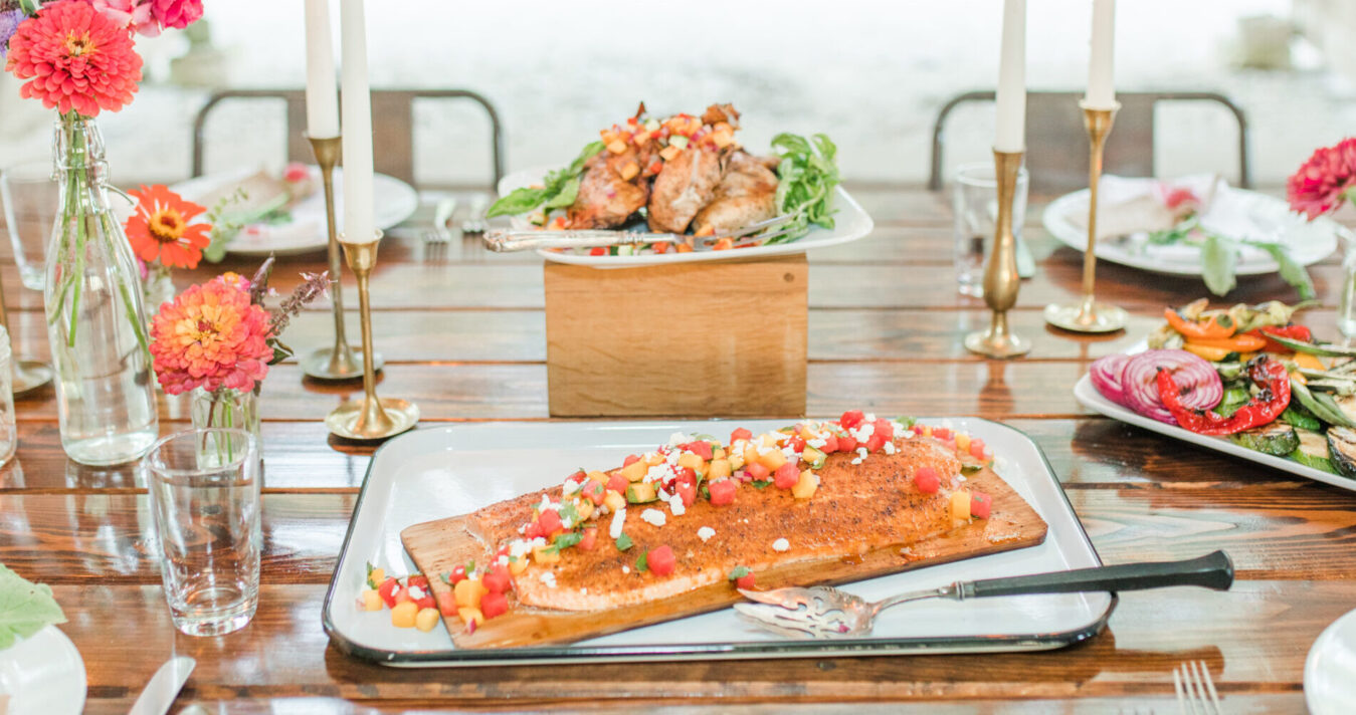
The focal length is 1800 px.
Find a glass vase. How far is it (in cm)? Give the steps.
Position in the image: (95, 311)
Edges: (70, 113), (112, 463)
Size in the image = √((112 - 70)² + (463 - 113)²) = 353 px
Actual size ≈ 22.2 cm
Depth = focal length × actual size / size in the image = 1800 × 22.2 / 353 = 113.2 cm
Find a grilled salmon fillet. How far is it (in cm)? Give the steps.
Position in the image: (735, 532)
Edges: (487, 552), (959, 471)
Size in the image = √((959 - 487)² + (552 - 471)²) = 479 px
Actual size ≈ 27.4 cm
Depth = focal length × actual size / size in the image = 1800 × 27.4 / 479 = 103.0 cm
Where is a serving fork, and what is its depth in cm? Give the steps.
Position in the image: (861, 613)
Edges: (743, 617), (1231, 567)
Size in the image = √((1231 - 743)² + (617 - 567)²) = 491 px
Actual size ≈ 26.4 cm
Depth = focal length × actual size / size in the image = 1800 × 26.4 / 491 = 96.8 cm
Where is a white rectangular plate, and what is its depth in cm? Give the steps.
Position in the image: (710, 636)
Edges: (352, 527), (1111, 598)
Size in the image = √((1111 - 352)² + (598 - 527)²) = 762 px
Actual size ≈ 44.0 cm
Depth = focal length × actual size / size in the image = 1800 × 44.0 / 762 = 103.9 cm
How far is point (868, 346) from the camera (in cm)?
136.3
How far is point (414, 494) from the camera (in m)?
1.107
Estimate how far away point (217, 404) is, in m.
1.093
